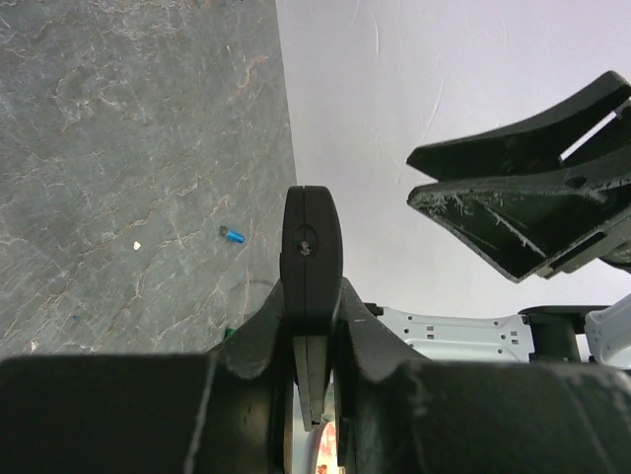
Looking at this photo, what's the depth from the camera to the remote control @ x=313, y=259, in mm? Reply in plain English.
Approximately 84 millimetres.
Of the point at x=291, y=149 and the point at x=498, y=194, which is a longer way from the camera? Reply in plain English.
The point at x=291, y=149 is the more distant one.
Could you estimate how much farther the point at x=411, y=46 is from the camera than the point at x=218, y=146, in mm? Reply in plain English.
It's 242 millimetres farther away.
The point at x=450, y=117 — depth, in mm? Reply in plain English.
It's about 686 millimetres away.
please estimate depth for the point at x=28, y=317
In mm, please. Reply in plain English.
Close to 200 millimetres.
